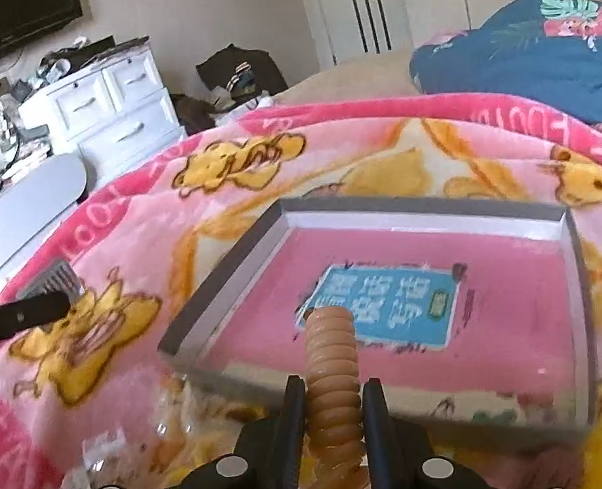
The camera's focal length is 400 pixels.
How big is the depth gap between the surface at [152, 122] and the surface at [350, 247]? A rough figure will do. Compared with the surface at [350, 247], the surface at [152, 122] is farther from the lens by 116 cm.
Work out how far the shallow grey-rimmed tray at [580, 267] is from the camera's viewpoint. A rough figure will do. By my estimate, the shallow grey-rimmed tray at [580, 267] is 25 cm from the camera.
